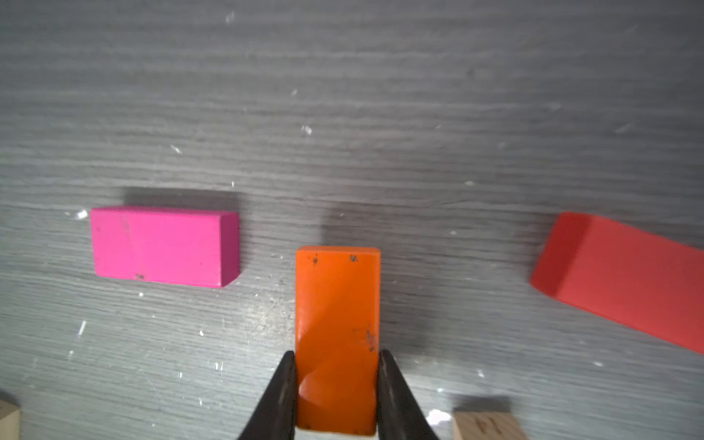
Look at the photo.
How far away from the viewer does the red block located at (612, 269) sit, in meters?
0.082 m

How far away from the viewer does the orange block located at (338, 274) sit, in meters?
0.079 m

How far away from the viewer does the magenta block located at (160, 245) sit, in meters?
0.101 m

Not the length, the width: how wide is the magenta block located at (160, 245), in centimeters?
2.9 cm

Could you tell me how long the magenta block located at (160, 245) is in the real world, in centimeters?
6.1 cm

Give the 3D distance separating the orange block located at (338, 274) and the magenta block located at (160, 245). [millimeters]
77 mm

